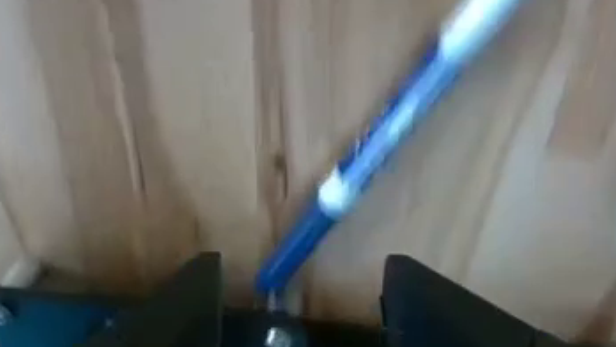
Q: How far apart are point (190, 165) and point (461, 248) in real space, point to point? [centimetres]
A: 9.7 centimetres.
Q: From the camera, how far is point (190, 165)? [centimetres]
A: 19.1 centimetres.
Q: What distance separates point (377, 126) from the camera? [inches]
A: 6.9 inches.
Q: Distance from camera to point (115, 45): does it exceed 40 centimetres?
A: No.
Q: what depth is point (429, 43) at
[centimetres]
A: 16.3 centimetres.
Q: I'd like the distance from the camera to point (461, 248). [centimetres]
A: 20.2 centimetres.
